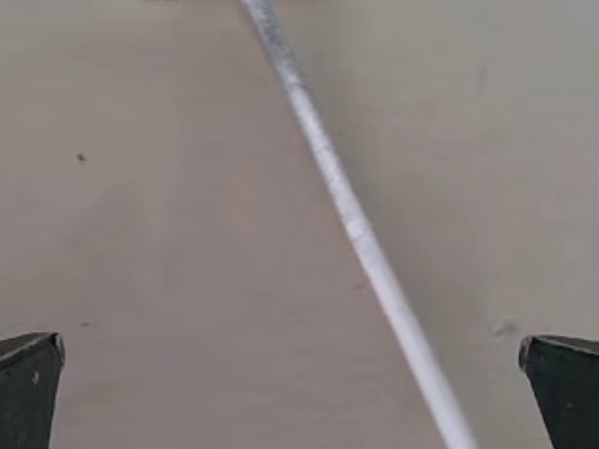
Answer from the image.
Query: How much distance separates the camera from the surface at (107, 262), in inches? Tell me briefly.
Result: The surface at (107, 262) is at a depth of 7.8in.
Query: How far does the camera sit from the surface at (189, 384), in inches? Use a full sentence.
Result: The range from the camera to the surface at (189, 384) is 7.2in.
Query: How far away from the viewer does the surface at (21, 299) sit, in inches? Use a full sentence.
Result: The surface at (21, 299) has a depth from the camera of 7.4in.
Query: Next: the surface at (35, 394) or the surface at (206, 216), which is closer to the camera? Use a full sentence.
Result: Between the surface at (35, 394) and the surface at (206, 216), the one closer to the camera is the surface at (35, 394).
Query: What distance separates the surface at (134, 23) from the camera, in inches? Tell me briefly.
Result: From the lens, the surface at (134, 23) is about 9.5in away.
